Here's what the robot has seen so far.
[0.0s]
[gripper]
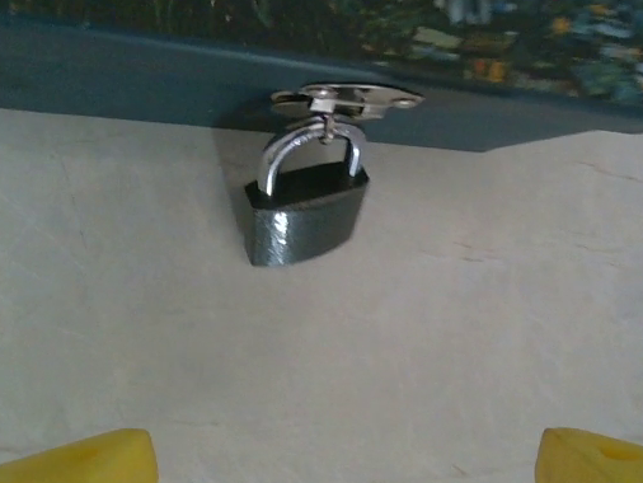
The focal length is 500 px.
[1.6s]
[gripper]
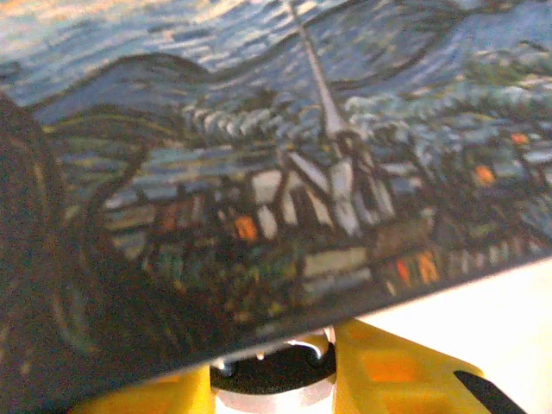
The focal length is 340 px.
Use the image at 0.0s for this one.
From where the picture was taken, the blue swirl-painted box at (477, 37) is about 84 millimeters away.
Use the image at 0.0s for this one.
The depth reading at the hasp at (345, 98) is 92 millimeters.
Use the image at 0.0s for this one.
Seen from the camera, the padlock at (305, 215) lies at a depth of 125 millimeters.
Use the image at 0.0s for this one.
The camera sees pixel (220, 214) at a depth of 145 millimeters.
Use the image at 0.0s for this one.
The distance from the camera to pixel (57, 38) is 66 millimeters.
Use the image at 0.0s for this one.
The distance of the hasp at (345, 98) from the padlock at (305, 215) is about 39 millimeters.
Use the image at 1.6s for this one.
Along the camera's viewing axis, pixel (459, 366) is 63 millimeters out.
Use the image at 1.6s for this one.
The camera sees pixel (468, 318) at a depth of 183 millimeters.
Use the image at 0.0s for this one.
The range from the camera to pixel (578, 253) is 194 millimeters.
